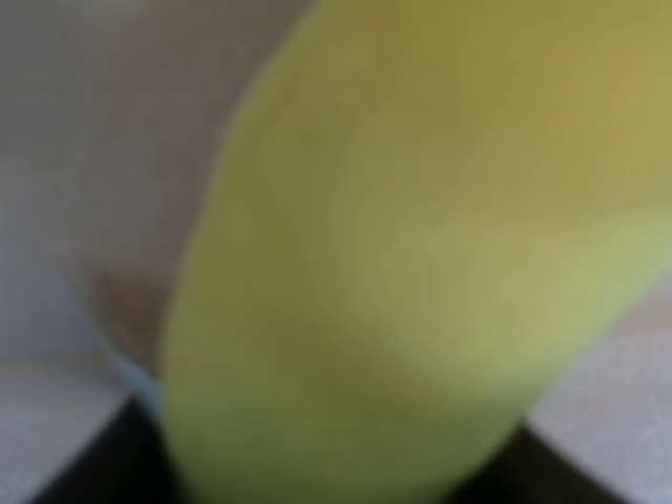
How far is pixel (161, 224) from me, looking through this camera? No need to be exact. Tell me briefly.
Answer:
It's 117 mm away.
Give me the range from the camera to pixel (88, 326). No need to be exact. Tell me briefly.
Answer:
It's about 127 mm away.
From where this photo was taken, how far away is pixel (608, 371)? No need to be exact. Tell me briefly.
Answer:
It's roughly 127 mm from the lens.
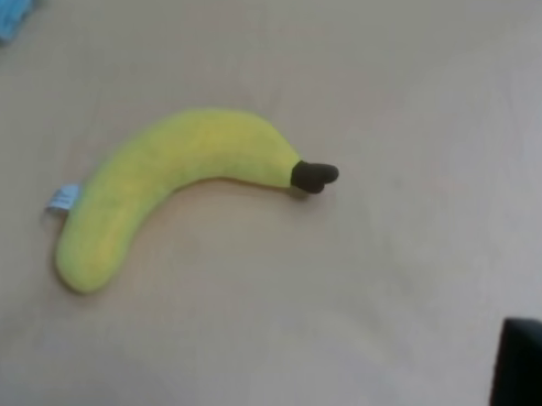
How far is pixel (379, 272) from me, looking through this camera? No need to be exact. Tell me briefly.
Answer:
It's 418 mm away.
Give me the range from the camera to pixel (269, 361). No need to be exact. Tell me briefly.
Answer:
It's about 380 mm away.
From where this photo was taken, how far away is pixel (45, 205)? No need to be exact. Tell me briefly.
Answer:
It's roughly 434 mm from the lens.
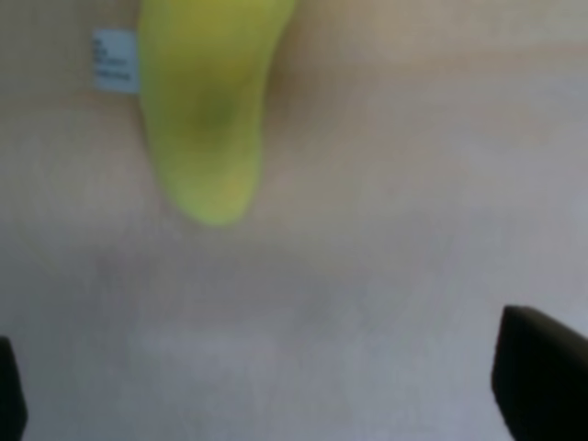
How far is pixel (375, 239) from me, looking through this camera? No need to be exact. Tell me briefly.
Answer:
It's 231 mm away.
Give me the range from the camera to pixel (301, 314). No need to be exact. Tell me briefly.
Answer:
It's about 248 mm away.
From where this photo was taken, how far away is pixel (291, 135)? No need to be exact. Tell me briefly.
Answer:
It's roughly 219 mm from the lens.
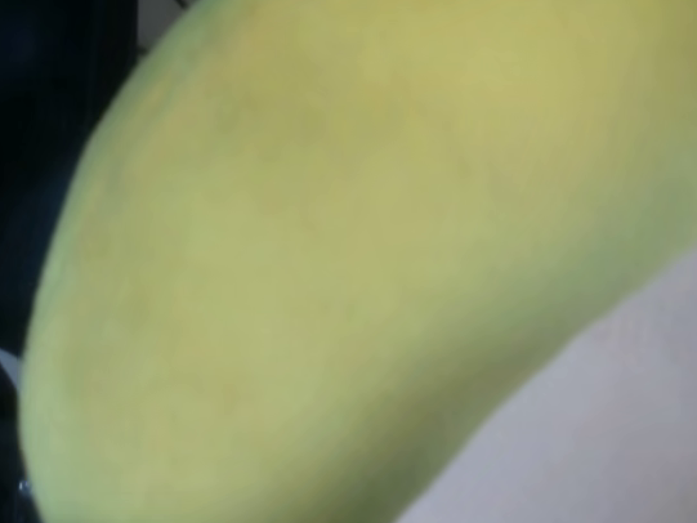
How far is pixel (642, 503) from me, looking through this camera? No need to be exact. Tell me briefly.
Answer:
It's 279 mm away.
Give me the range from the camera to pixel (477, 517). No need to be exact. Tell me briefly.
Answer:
It's about 297 mm away.
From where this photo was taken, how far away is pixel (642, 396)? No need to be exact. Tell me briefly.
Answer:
It's roughly 281 mm from the lens.
